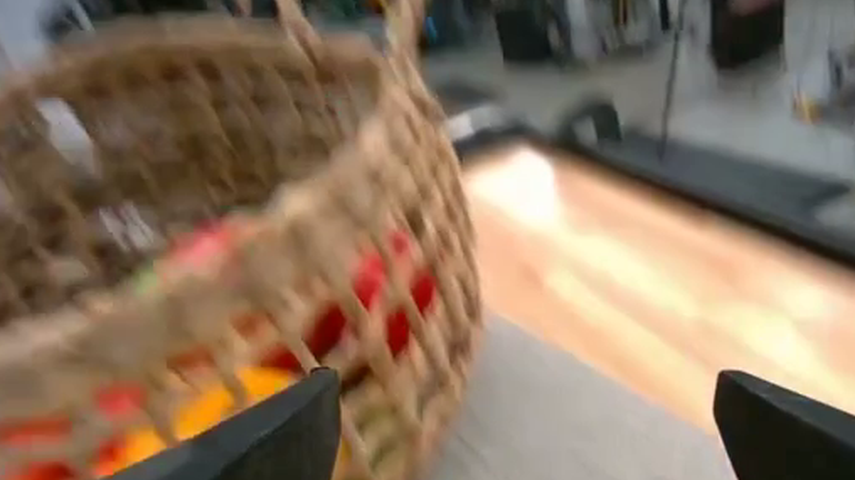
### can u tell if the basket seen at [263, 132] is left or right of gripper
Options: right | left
left

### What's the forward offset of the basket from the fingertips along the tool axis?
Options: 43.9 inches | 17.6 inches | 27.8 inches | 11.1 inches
11.1 inches

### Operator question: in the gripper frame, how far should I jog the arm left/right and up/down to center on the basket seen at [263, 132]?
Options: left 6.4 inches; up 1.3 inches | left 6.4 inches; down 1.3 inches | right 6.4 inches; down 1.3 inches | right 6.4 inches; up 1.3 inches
left 6.4 inches; up 1.3 inches

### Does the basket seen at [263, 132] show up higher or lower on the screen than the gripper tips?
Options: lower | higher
higher

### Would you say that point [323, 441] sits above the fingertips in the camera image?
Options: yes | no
no

